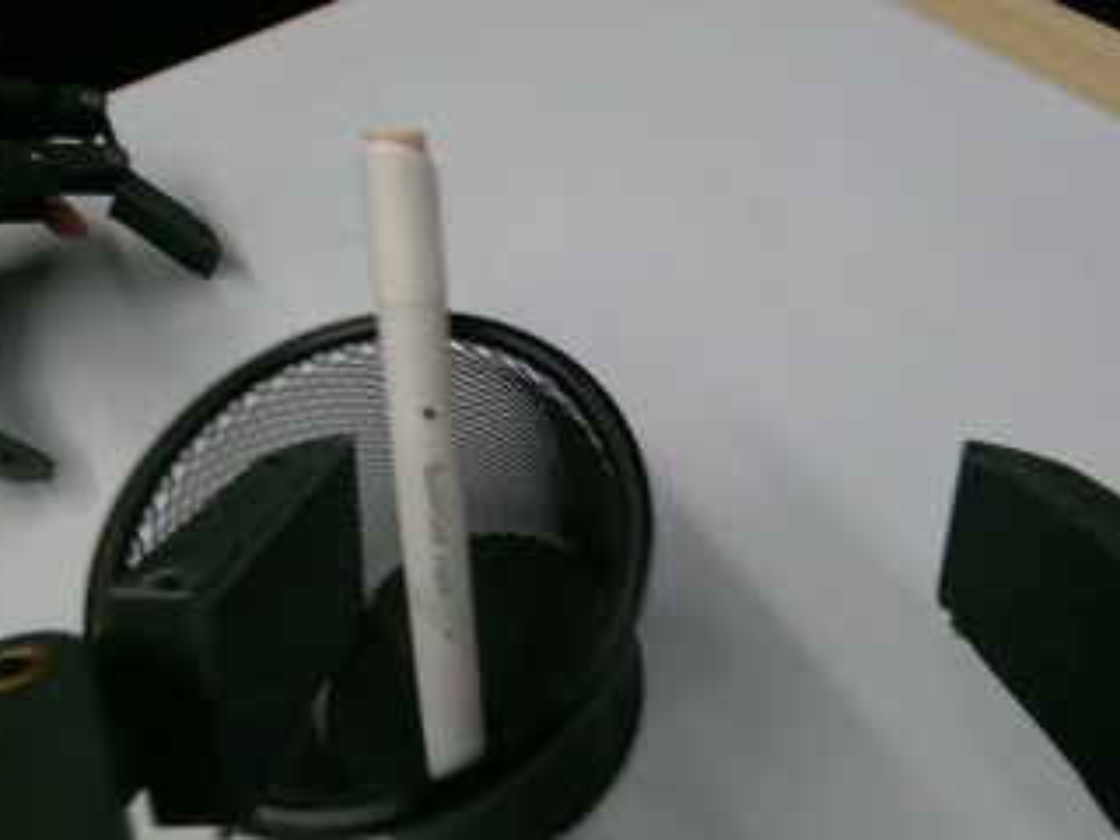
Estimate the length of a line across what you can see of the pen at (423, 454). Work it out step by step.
Physical span ≈ 1.1 cm
Opposite edges: (394, 457), (456, 451)
Apparent span = √((456 − 394)² + (457 − 451)²) = 62 px
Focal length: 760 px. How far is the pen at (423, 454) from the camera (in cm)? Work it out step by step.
Depth = focal length × physical span ÷ apparent span = 760 × 1.1 ÷ 62 = 13.5 cm
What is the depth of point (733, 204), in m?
0.29
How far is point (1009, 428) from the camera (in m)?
0.23
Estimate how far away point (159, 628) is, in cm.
6.2
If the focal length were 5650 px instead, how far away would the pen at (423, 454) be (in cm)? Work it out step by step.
Depth = focal length × physical span ÷ apparent span = 5650 × 1.1 ÷ 62 = 100.2 cm
